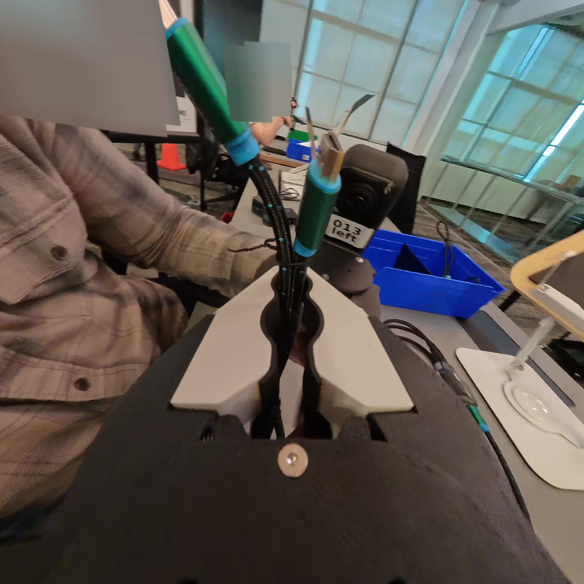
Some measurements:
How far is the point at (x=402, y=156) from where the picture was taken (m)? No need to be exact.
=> 1.3
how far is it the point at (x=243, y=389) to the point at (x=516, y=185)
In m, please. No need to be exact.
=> 6.3
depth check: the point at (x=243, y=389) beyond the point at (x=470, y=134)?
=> no
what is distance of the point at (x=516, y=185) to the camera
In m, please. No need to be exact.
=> 4.4
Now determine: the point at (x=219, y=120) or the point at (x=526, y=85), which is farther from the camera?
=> point at (x=526, y=85)
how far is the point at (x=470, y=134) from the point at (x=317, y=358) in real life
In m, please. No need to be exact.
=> 6.1
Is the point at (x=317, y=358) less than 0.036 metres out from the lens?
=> no
